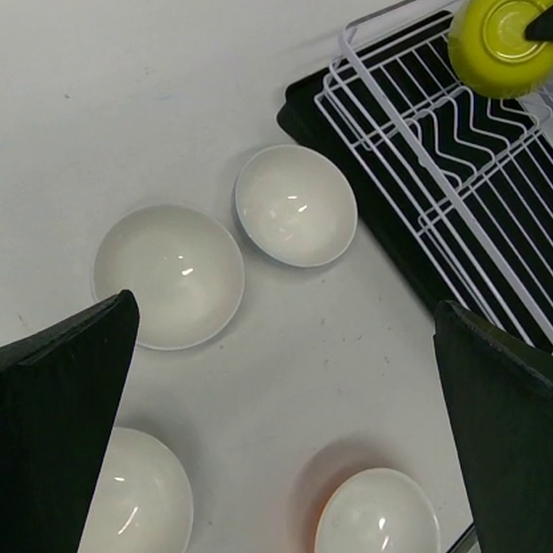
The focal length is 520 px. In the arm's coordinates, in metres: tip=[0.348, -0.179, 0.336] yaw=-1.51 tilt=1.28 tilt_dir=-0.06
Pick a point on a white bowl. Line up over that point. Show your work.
White bowl: pixel (297, 205)
Spot straight below the gripper: (146, 400)
Gap right in the picture ≈ 0.117 m
Gap up in the picture ≈ 0.187 m
Picture right, in the arm's axes = (cos(yaw), sin(yaw)) = (cos(-1.51), sin(-1.51)) = (0.061, -0.998)
Picture up, in the arm's axes = (-sin(yaw), cos(yaw)) = (0.998, 0.061)
Move = gap right × picture right + gap up × picture up = 0.117 × (0.061, -0.998) + 0.187 × (0.998, 0.061) = (0.194, -0.105) m
Goal = tip + move = (0.348, -0.179) + (0.194, -0.105) = (0.542, -0.284) m
Length of the move = √(0.194² + (-0.105)²) = 0.221 m
Lined up before moving (within 0.02 m)? 0.221 ≥ 0.02, so no
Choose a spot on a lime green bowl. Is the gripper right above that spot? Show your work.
Lime green bowl: pixel (496, 62)
Spot straight below the gripper: (146, 400)
Gap right in the picture ≈ 0.248 m
Gap up in the picture ≈ 0.291 m
Picture right, in the arm's axes = (cos(yaw), sin(yaw)) = (cos(-1.51), sin(-1.51)) = (0.061, -0.998)
Picture up, in the arm's axes = (-sin(yaw), cos(yaw)) = (0.998, 0.061)
Move = gap right × picture right + gap up × picture up = 0.248 × (0.061, -0.998) + 0.291 × (0.998, 0.061) = (0.306, -0.230) m
Goal = tip + move = (0.348, -0.179) + (0.306, -0.230) = (0.654, -0.409) m
Length of the move = √(0.306² + (-0.230)²) = 0.383 m
Lined up (within 0.02 m)? 0.383 ≥ 0.02, so no
